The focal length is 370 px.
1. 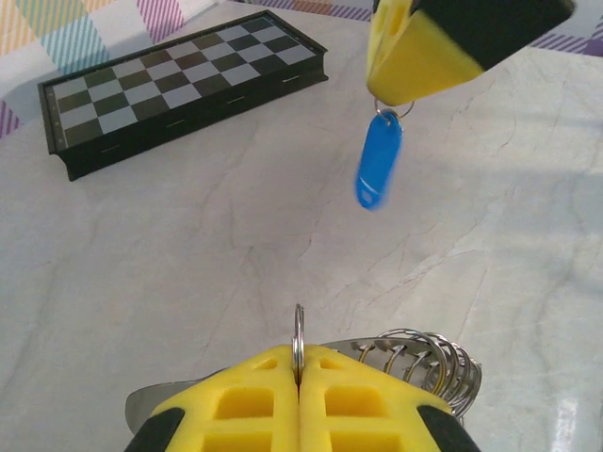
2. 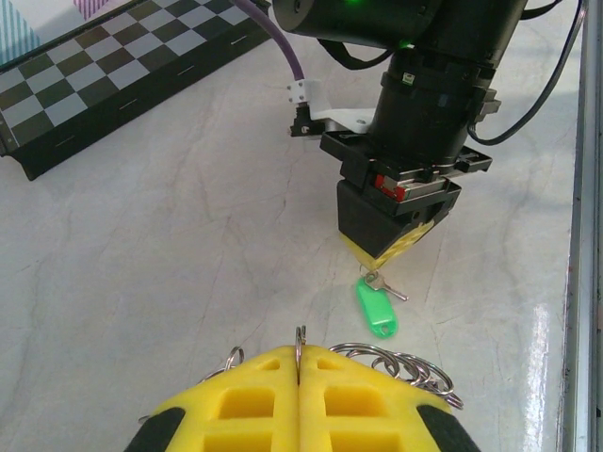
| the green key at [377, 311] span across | 2cm |
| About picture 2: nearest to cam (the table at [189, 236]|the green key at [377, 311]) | the green key |
